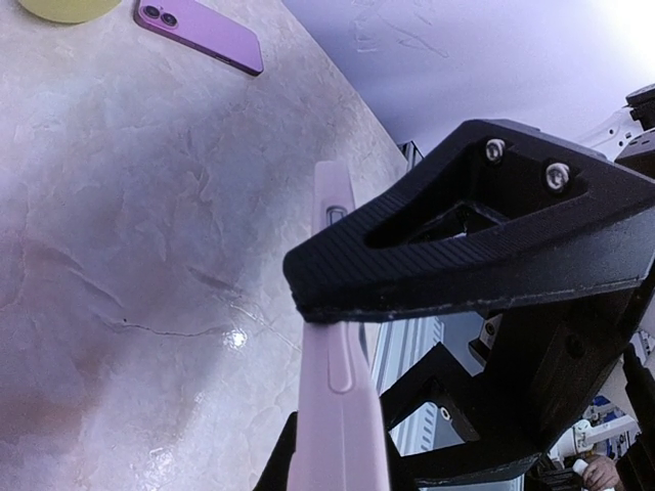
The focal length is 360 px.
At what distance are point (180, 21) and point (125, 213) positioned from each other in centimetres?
20.0

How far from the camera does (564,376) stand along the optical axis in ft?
0.311

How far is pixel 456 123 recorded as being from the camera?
24.63 inches

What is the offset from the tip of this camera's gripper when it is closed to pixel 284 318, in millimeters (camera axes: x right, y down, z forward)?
(-34, 2, 162)

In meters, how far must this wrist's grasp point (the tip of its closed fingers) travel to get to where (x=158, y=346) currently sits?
0.124

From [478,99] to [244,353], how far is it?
0.588 metres

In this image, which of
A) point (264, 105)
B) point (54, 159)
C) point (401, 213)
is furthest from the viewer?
point (264, 105)

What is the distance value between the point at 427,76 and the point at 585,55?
0.985 feet

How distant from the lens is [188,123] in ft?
0.812

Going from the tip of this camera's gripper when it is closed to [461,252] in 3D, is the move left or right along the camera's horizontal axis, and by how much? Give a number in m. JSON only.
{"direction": "right", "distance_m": 0.021}

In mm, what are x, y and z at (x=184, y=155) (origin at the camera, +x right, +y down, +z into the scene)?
(-101, -63, 235)

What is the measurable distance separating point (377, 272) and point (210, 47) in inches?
12.37

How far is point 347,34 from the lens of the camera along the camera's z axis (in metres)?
0.549

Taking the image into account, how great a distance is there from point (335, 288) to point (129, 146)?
201 mm

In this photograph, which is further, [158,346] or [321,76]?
[321,76]

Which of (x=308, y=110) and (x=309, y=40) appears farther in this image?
(x=309, y=40)

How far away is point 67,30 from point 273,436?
0.316 meters

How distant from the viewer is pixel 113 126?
0.194 metres

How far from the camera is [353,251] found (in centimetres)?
6.7

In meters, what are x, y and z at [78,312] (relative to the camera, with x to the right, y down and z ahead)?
(-0.124, 0.033, 0.147)

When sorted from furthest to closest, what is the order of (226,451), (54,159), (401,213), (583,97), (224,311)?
(583,97) > (224,311) > (226,451) > (54,159) > (401,213)

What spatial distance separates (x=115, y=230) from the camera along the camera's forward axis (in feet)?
0.583

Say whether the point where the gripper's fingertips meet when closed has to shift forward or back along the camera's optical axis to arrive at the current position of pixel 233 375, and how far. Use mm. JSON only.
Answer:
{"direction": "forward", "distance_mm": 111}

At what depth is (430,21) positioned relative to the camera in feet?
1.646

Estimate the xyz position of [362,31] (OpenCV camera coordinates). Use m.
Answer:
(0.058, -0.365, 0.539)

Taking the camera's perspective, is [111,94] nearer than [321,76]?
Yes

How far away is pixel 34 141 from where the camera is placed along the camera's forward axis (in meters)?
0.148
